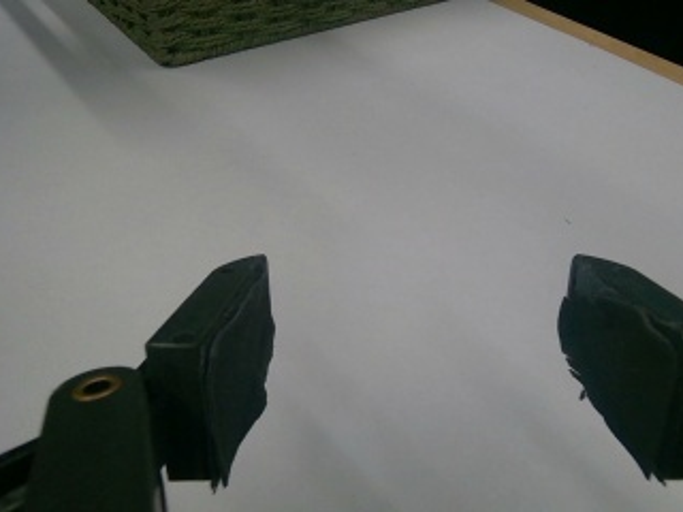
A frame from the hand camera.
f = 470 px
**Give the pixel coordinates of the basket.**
(246, 26)

